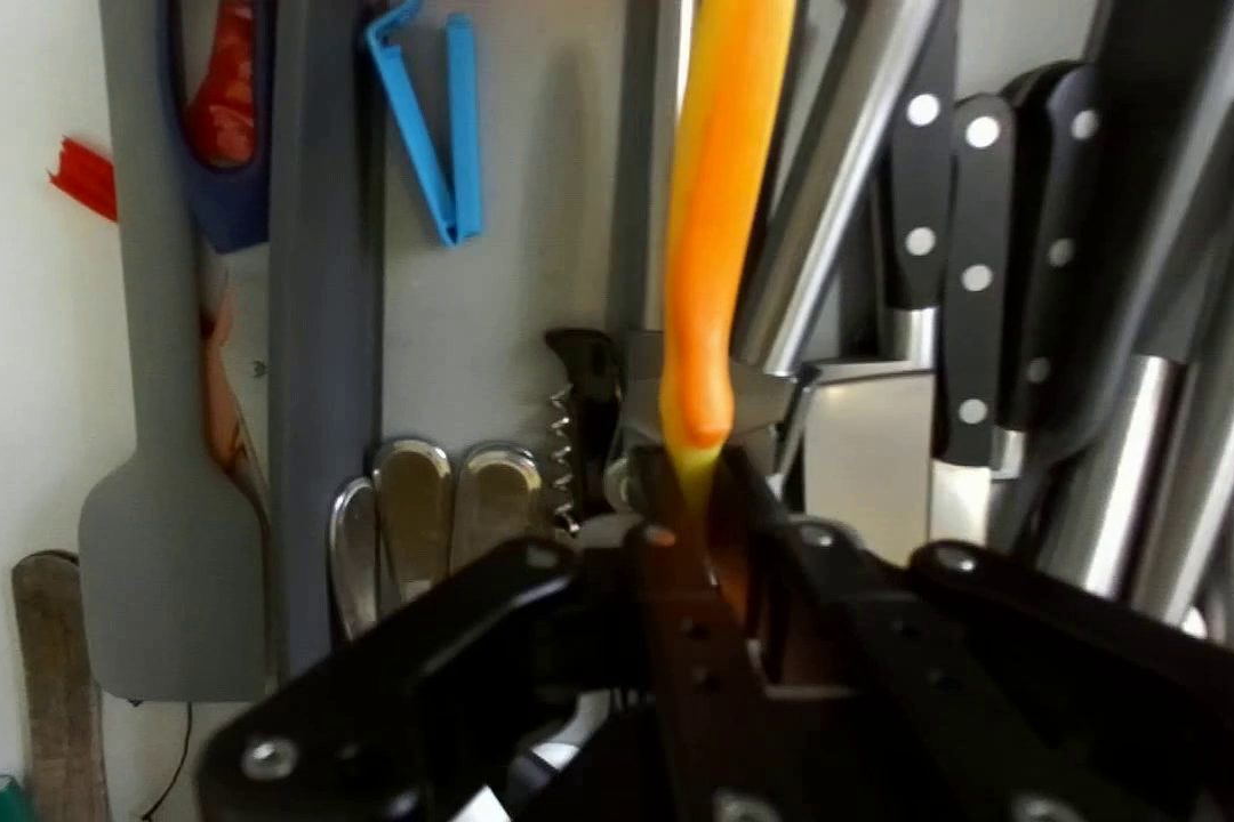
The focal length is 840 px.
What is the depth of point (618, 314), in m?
0.239
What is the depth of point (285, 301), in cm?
20.3
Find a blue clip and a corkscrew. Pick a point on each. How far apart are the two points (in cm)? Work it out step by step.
Blue clip: at (454, 209), depth ≈ 22.4 cm
Corkscrew: at (586, 401), depth ≈ 24.6 cm
Difference in the image plane ≈ 6.3 cm
Depth difference = 24.6 - 22.4 = 2.2 cm
Total distance = sqrt(difference in the image plane^2 + depth difference^2) = sqrt(6.3^2 + 2.2^2) = 6.7 cm
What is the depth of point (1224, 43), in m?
0.204
